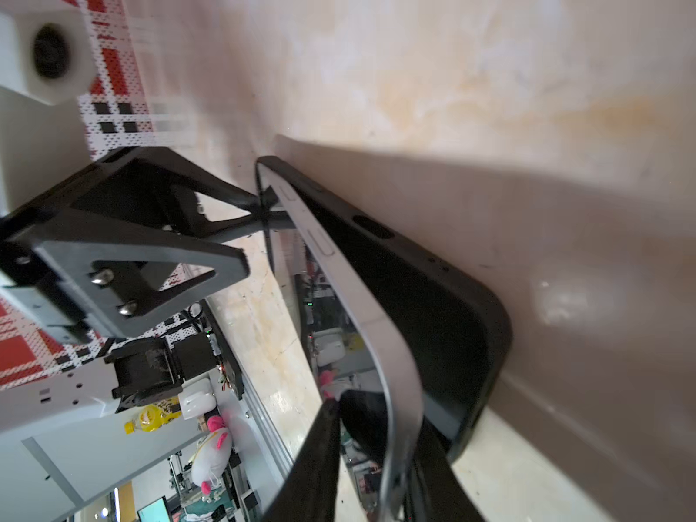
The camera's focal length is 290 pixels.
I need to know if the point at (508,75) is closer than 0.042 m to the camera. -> no
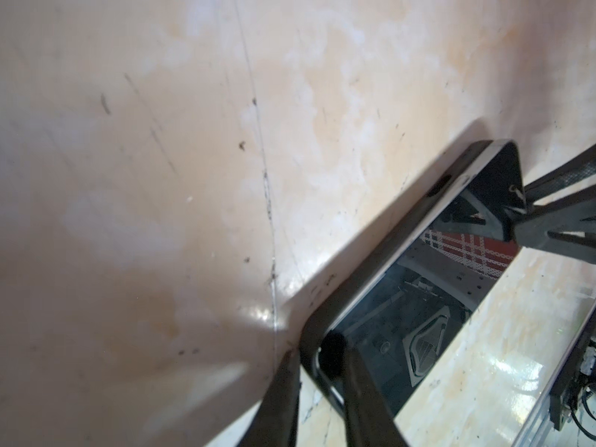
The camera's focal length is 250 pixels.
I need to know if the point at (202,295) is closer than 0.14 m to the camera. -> yes
